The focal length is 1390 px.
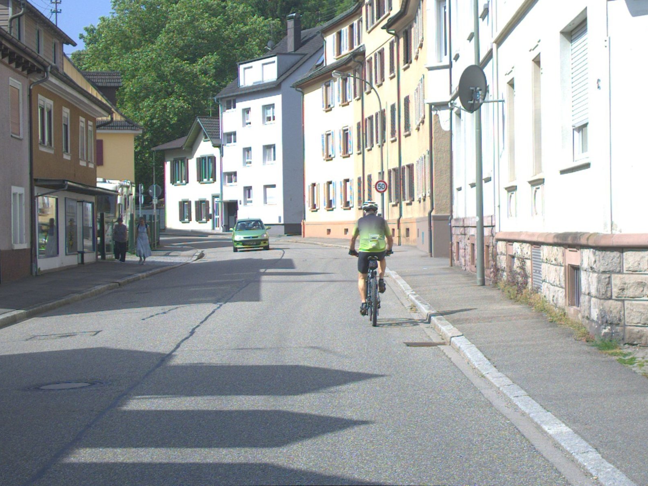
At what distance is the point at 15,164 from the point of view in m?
32.3

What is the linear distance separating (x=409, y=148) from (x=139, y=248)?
1712 cm

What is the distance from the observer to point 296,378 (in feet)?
43.6

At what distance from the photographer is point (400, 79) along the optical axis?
208ft

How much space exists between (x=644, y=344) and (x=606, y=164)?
2.11 metres

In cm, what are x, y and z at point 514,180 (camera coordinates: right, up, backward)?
(349, 113, -2534)

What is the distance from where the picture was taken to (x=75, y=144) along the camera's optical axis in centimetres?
4100

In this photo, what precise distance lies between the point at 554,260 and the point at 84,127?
1012 inches

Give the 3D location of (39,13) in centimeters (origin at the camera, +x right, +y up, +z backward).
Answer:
(-812, 650, -3962)

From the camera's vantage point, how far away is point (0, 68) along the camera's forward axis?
31.0 meters

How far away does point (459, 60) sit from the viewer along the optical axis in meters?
36.9

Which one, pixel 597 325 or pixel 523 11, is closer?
pixel 597 325

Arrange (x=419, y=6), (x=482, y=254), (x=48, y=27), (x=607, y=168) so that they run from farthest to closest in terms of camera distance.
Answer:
1. (x=419, y=6)
2. (x=48, y=27)
3. (x=482, y=254)
4. (x=607, y=168)

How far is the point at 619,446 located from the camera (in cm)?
911

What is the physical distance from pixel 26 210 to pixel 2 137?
3578 mm

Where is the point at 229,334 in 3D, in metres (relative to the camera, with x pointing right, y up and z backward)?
(-1.24, -1.20, -18.30)

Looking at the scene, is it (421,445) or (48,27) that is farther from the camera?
(48,27)

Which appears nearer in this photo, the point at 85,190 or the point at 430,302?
the point at 430,302

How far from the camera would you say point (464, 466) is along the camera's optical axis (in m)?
8.61

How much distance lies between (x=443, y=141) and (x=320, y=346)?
104 ft

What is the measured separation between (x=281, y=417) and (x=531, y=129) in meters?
13.1

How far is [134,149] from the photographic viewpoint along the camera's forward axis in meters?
70.7

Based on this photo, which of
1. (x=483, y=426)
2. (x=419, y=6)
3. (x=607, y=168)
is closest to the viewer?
(x=483, y=426)
